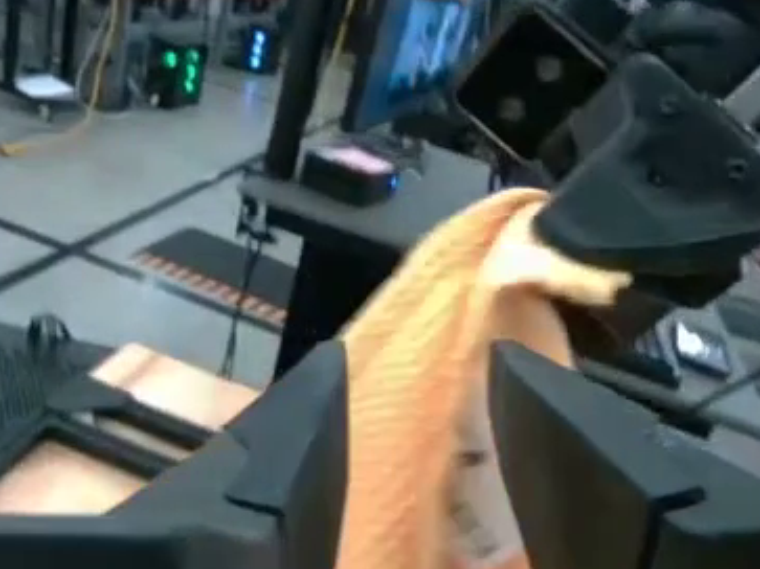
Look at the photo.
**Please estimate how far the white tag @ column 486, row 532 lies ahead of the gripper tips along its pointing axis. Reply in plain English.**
0.9 inches along the approach axis.

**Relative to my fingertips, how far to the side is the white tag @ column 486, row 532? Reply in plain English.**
0.7 inches to the right, approximately.

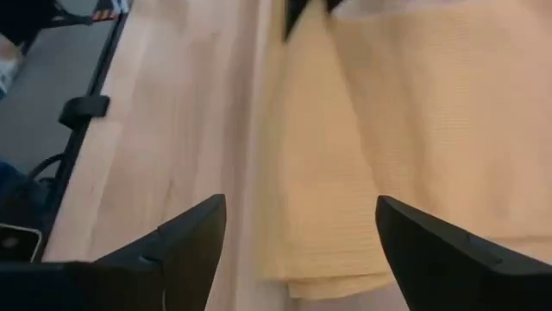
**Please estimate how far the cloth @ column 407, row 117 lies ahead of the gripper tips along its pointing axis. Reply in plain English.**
5.6 inches along the approach axis.

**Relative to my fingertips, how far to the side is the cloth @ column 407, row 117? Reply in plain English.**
4.0 inches to the right, approximately.

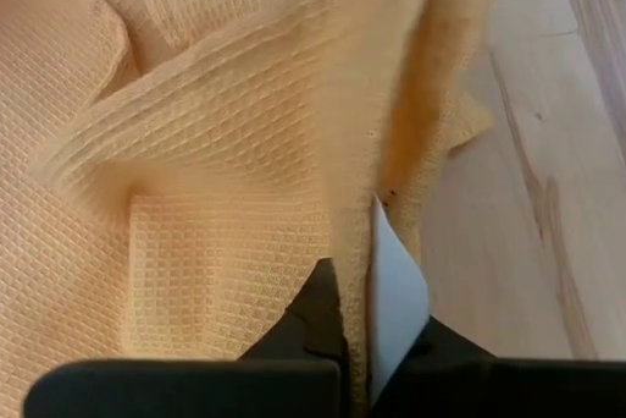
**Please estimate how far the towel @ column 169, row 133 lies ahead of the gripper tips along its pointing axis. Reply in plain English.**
1.0 inches along the approach axis.

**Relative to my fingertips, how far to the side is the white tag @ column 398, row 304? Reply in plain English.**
0.3 inches to the right, approximately.

